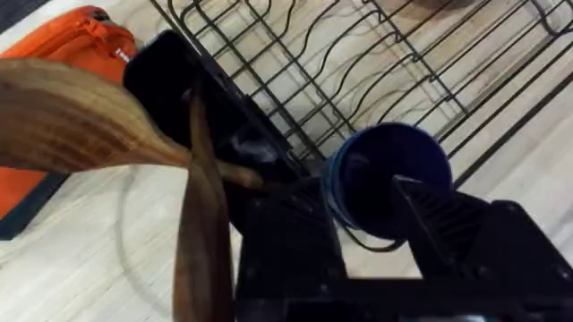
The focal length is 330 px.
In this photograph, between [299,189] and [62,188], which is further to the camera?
[62,188]

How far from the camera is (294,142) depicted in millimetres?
341

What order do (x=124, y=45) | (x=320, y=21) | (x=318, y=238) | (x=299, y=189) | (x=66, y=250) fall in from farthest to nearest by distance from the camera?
(x=320, y=21)
(x=66, y=250)
(x=124, y=45)
(x=299, y=189)
(x=318, y=238)

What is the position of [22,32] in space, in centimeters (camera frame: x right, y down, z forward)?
(-25.6, -12.9, 31.9)

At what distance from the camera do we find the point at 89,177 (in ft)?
1.05

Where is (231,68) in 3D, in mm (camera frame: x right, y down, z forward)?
(-54, -99, 337)

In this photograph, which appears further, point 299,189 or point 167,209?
point 167,209

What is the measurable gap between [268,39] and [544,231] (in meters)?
0.38

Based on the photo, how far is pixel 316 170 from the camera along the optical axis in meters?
0.34

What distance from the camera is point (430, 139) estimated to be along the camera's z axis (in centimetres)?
22.0

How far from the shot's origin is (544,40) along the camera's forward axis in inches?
15.17

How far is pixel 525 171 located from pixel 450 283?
13.43 inches

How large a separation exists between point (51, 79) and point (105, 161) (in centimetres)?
5.4

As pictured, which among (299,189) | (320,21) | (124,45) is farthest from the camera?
(320,21)

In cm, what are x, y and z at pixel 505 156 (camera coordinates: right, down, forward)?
(25.2, -0.8, 37.0)

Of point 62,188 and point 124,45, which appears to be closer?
point 124,45

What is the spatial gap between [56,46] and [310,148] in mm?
231

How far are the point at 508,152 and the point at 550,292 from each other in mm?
315

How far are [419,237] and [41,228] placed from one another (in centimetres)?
33.5

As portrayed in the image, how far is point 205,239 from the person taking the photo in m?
0.15

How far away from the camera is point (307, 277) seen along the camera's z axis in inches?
4.49

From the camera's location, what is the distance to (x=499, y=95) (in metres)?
0.37

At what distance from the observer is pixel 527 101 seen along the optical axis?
14.91 inches
